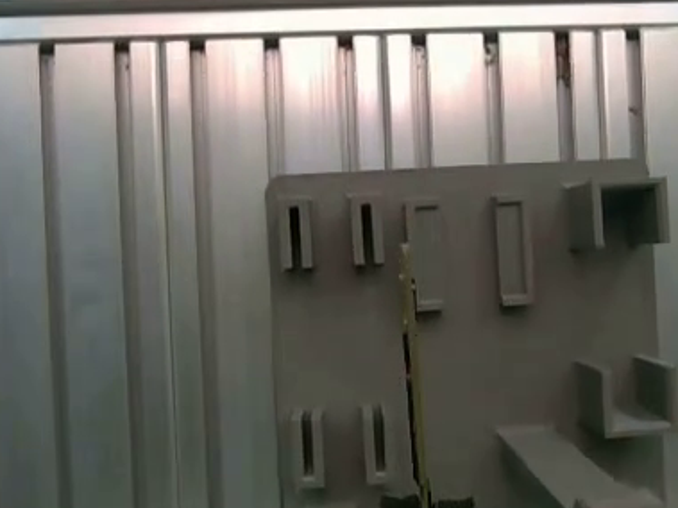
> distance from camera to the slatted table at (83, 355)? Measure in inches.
15.1
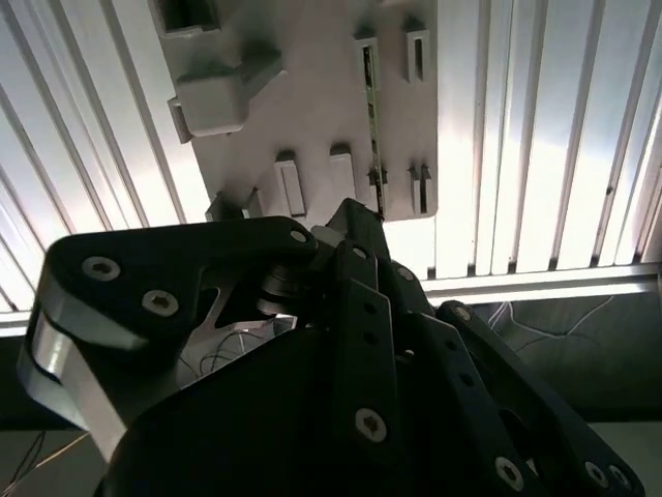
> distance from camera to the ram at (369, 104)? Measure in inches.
12.7
